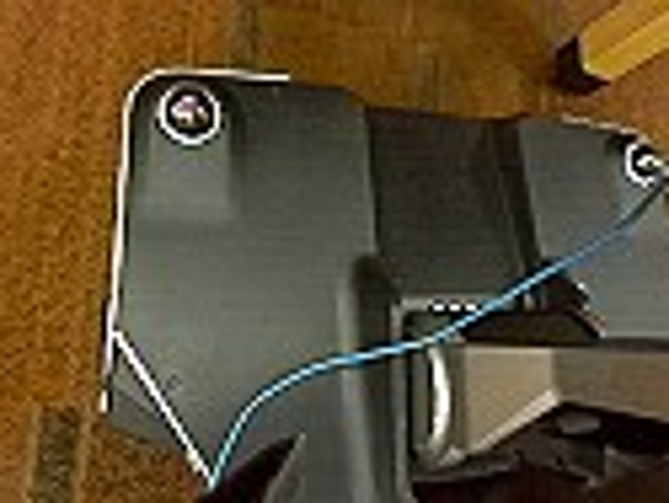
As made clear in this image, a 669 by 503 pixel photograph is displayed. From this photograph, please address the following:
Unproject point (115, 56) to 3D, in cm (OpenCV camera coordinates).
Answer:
(-31.4, -28.2, 72.3)

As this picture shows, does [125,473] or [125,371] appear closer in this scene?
[125,371]

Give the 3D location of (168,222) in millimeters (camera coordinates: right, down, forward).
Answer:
(-142, -25, 428)

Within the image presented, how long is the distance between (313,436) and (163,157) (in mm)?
271

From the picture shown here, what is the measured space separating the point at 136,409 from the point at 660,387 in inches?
14.26

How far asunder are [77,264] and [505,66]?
81.5 centimetres

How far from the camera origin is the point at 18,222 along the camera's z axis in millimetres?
663

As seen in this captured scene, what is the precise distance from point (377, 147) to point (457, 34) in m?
0.51

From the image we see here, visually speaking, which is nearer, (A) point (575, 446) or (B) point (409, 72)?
(A) point (575, 446)

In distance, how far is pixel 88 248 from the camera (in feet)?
2.23

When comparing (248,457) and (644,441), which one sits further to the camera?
(248,457)

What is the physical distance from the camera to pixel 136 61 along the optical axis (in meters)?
0.73

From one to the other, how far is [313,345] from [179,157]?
0.668 ft

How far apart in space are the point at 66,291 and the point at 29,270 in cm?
5.2

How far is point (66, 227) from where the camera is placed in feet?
2.22

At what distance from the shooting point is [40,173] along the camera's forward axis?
0.68m

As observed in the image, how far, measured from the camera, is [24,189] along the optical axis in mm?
671

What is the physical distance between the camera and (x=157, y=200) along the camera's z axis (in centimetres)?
43.1

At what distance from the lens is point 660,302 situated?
54.5 cm

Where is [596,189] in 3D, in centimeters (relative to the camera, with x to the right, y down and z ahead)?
(31.5, -7.4, 56.2)

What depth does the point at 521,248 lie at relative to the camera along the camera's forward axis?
0.54m

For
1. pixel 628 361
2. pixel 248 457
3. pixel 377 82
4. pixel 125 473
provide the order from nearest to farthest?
1. pixel 628 361
2. pixel 248 457
3. pixel 125 473
4. pixel 377 82

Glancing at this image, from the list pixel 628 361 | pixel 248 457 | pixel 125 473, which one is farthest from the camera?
pixel 125 473
